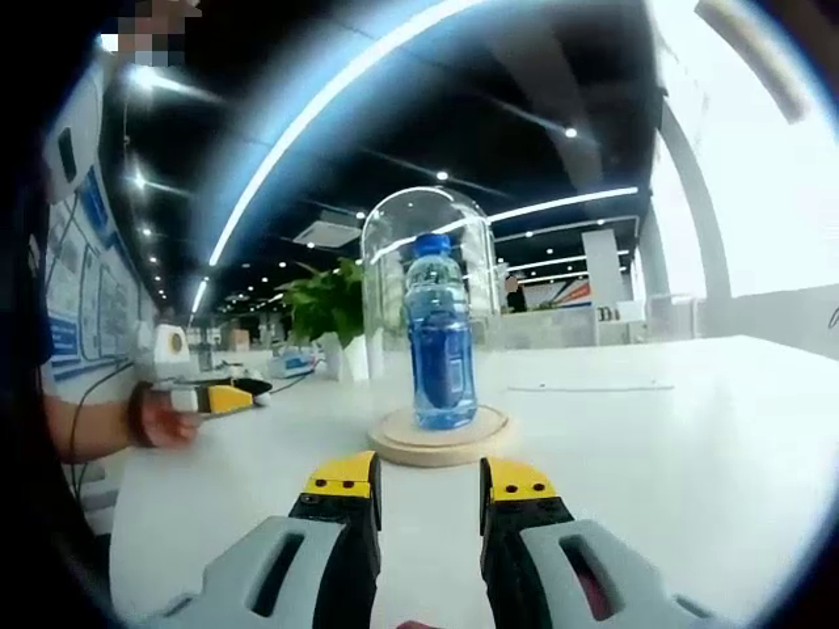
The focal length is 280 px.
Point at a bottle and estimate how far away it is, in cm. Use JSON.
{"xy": [435, 300], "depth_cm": 27.6}
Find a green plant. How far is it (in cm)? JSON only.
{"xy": [324, 300], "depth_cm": 60.0}
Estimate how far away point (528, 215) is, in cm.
412.1
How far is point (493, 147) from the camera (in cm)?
258.9
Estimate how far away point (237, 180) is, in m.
2.33
